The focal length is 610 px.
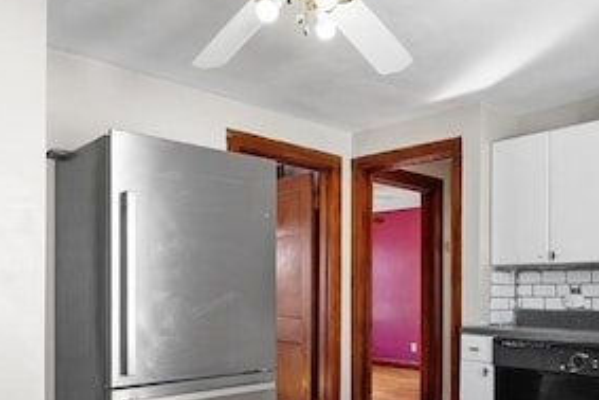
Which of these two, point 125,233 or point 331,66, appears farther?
point 331,66

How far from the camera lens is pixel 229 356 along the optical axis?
2762 mm

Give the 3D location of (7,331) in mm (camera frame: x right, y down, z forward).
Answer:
(-1072, 499, 2333)

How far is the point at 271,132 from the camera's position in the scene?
162 inches

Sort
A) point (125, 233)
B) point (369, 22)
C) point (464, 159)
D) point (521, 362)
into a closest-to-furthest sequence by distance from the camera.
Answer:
point (369, 22) → point (125, 233) → point (521, 362) → point (464, 159)

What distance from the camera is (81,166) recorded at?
2809 mm

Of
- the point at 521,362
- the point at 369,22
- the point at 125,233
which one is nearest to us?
the point at 369,22

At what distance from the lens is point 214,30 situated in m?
2.93

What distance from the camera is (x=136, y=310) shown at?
249cm

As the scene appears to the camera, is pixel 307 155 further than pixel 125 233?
Yes

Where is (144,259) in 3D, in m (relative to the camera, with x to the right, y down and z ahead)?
(-0.62, 0.25, 2.54)

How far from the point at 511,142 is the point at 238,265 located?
1878mm

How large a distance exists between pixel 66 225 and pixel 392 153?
2.25 meters

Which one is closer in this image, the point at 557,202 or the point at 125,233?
the point at 125,233

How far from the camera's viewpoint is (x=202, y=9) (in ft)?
8.85

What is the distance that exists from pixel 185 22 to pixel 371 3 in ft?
2.71

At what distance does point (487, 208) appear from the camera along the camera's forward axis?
374cm

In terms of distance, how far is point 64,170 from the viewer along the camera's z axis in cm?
297

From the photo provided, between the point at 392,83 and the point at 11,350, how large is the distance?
2.32m

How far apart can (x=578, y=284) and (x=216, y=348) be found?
2.21 m

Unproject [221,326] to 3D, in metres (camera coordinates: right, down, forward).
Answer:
(-0.35, 0.58, 2.75)

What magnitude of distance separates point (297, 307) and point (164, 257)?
2018 millimetres

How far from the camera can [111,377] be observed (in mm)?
2418
